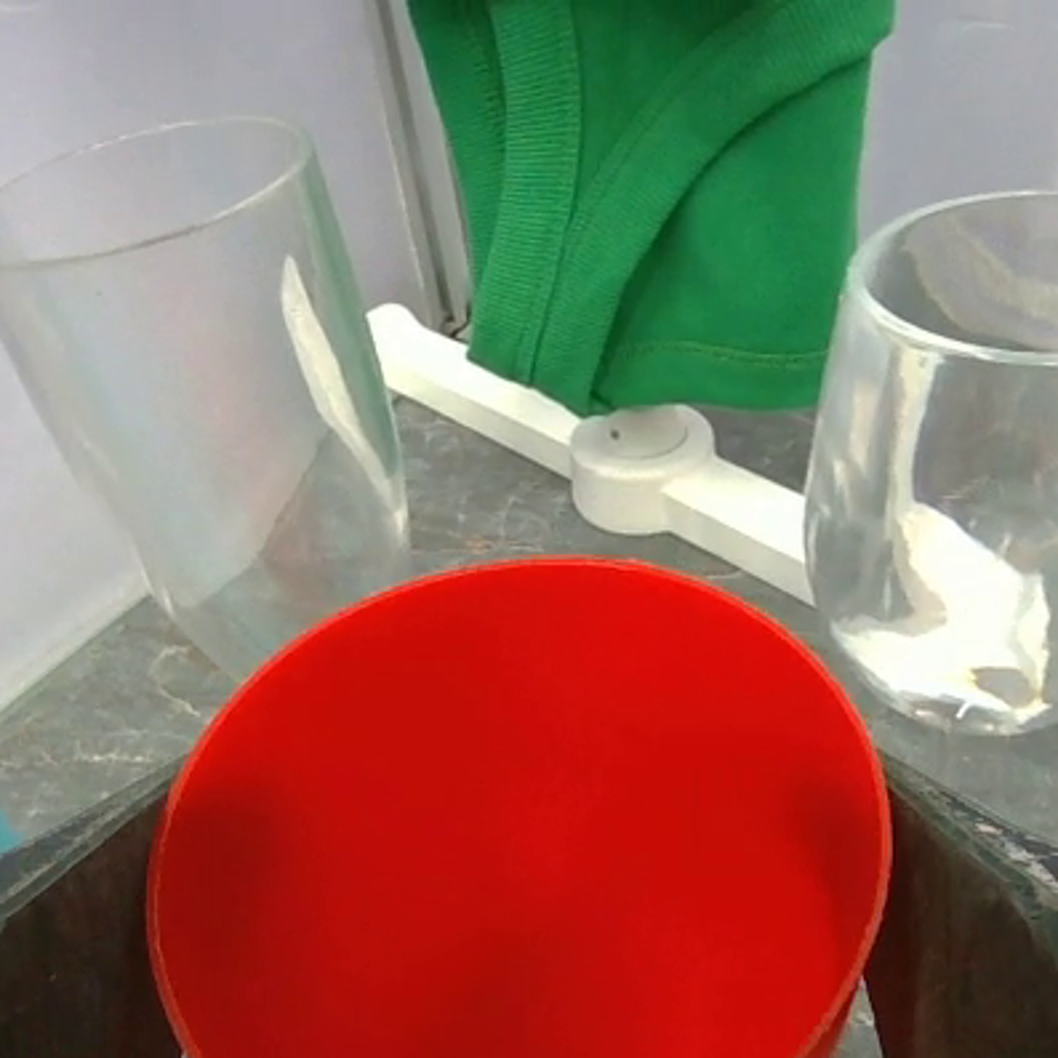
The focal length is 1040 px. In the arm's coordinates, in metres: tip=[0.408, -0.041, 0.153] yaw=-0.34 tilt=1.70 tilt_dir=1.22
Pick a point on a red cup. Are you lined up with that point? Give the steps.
Red cup: at (521, 864)
Where the gripper would land if lowered straight down: (530, 772)
Offset right in the image ≈ -0.003 m
Offset up in the image ≈ -0.005 m
Image right, in the arm's axes = (cos(yaw), sin(yaw)) = (cos(-0.34), sin(-0.34)) = (0.943, -0.333)
Image up, in the arm's axes = (-sin(yaw), cos(yaw)) = (0.333, 0.943)
Move = offset right × image right + offset up × image up = -0.003 × (0.943, -0.333) + (-0.005) × (0.333, 0.943) = (-0.004, -0.004) m
Goal = tip + move = (0.408, -0.041) + (-0.004, -0.004) = (0.404, -0.045) m
Distance to move = √((-0.004)² + (-0.004)²) = 0.006 m
Lined up (within 0.02 m)? 0.006 < 0.02, so yes
